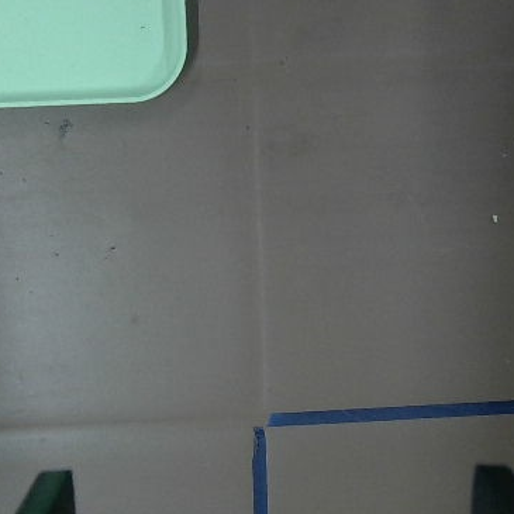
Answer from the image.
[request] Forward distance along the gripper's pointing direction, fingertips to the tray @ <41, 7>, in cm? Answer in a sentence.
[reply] The tray @ <41, 7> lies ahead of the gripper tips, along the gripper axis, by 25.2 cm.
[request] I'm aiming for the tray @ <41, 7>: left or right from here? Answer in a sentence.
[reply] The lateral correction needed for the tray @ <41, 7> is to the left.
